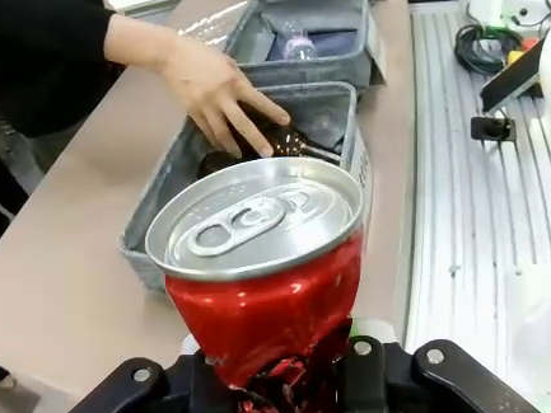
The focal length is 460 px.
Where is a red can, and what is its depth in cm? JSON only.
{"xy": [255, 245], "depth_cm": 9.5}
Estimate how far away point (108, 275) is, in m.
0.572
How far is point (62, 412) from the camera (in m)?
1.411
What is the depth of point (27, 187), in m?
2.471
